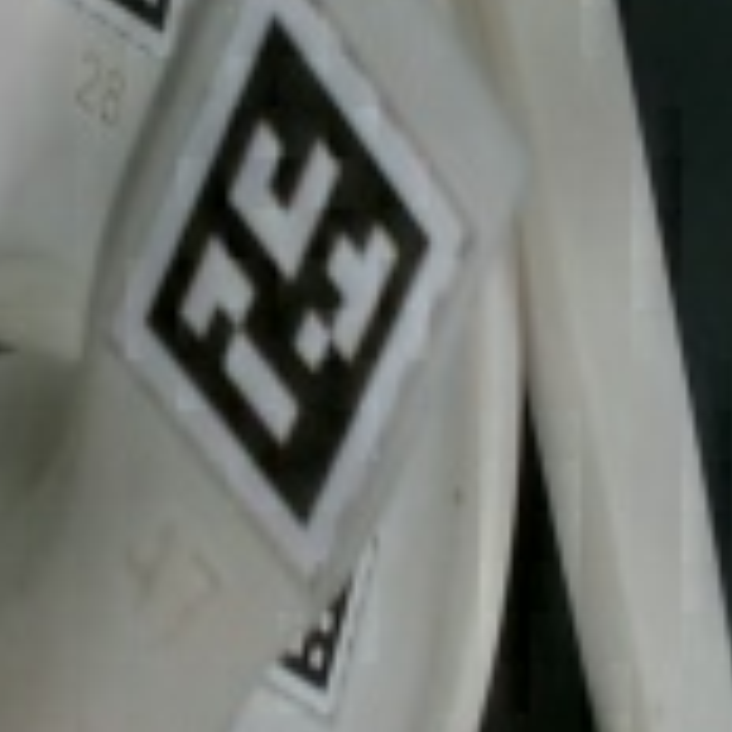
1. Camera-to-spot at column 564, row 78 range?
A: 19.7 cm
B: 10.9 cm
A
2. The spot at column 186, row 577 is it farther from camera than the spot at column 665, row 53?
A: Yes
B: No
B
3. i need the depth for the spot at column 653, row 369
A: 36.3 cm
B: 12.0 cm
C: 20.9 cm
C
4. Quick one: depth of the spot at column 173, row 678?
A: 40.7 cm
B: 19.6 cm
C: 9.4 cm
D: 84.6 cm
C
5. I'd like to know how much farther the spot at column 640, row 640 is than the spot at column 78, row 653 from where the camera is.
A: 1.9 cm
B: 3.5 cm
C: 12.6 cm
D: 6.7 cm
C
6. Please compute the straight-line distance between the spot at column 665, row 53 and the spot at column 173, row 678.
A: 27.9 cm
B: 17.4 cm
B
